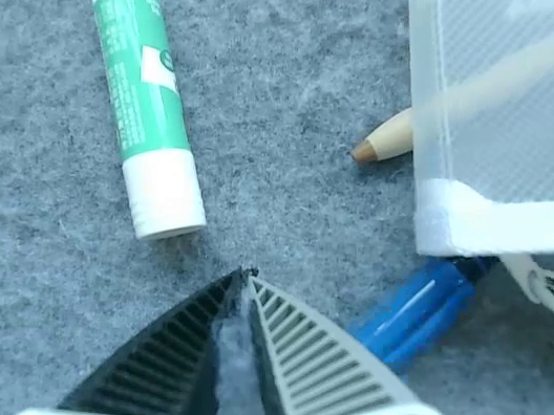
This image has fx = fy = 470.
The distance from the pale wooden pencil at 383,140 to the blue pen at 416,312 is five centimetres.
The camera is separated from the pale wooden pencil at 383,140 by thirteen centimetres.
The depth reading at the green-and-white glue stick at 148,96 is thirteen centimetres.
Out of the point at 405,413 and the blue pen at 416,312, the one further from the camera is the blue pen at 416,312.
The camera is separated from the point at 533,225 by ten centimetres.
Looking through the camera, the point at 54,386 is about fourteen centimetres away.
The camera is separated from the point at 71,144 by fifteen centimetres.
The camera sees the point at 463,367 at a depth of thirteen centimetres.
